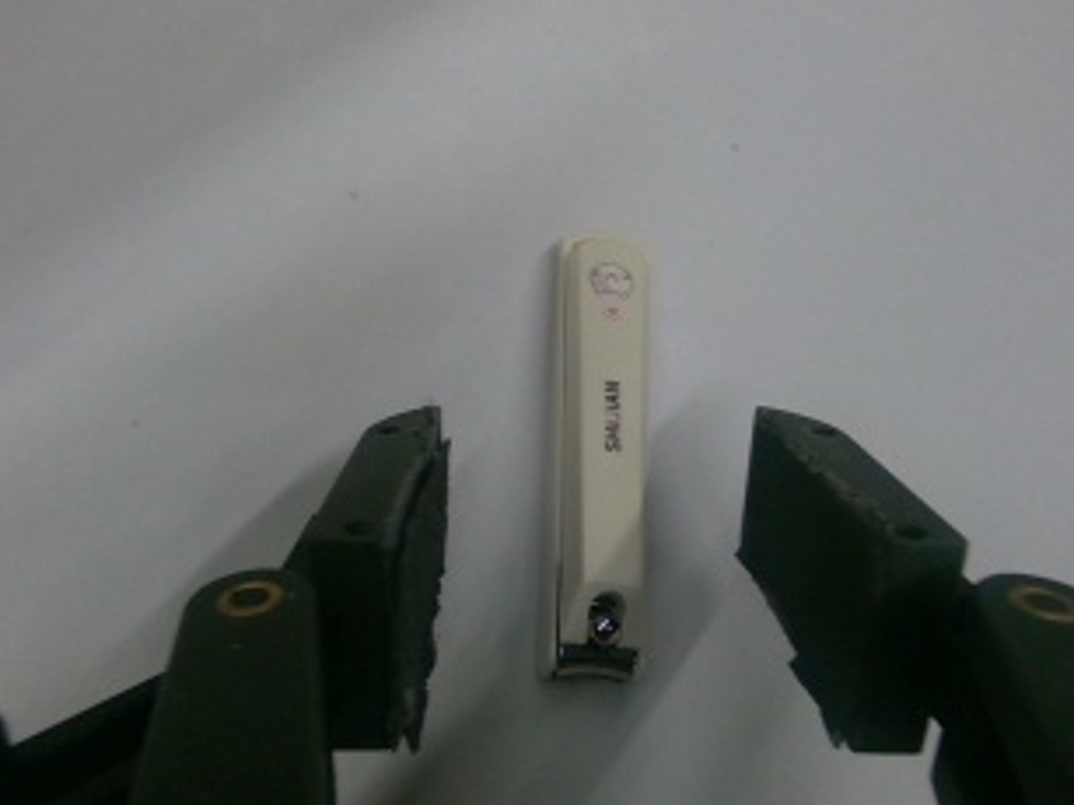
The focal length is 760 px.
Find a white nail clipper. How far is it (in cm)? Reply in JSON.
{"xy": [596, 631], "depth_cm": 9.9}
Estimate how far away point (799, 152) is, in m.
0.152
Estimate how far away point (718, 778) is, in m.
0.107
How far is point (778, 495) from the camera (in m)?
0.088
